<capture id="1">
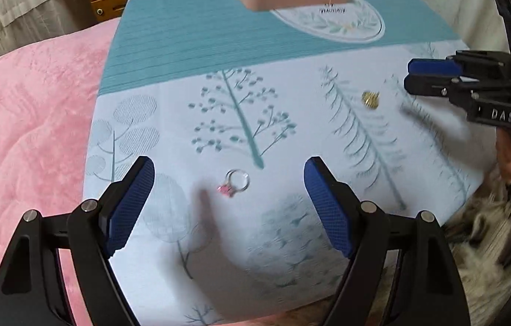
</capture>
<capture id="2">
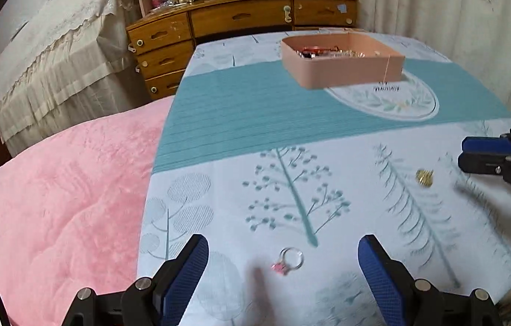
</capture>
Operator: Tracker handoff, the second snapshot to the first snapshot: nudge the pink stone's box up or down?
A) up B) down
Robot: A
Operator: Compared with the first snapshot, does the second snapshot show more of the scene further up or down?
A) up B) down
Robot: A
